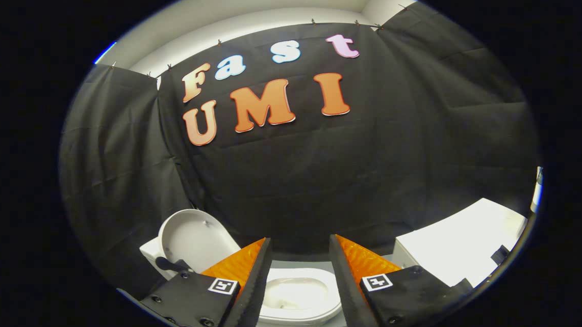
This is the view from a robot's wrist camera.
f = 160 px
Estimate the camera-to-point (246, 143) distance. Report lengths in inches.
43.4 inches.
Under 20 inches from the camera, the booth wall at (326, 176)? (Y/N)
N
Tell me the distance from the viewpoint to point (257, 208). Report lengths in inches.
That's 48.1 inches.
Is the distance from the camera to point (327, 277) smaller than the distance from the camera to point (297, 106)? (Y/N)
Y
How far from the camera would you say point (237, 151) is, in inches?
It's 44.6 inches away.
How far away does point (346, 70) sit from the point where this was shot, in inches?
Point (346, 70) sits about 34.2 inches away.
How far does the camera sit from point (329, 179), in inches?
I'd estimate 41.5 inches.
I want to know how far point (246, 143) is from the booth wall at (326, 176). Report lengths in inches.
23.6 inches or so.
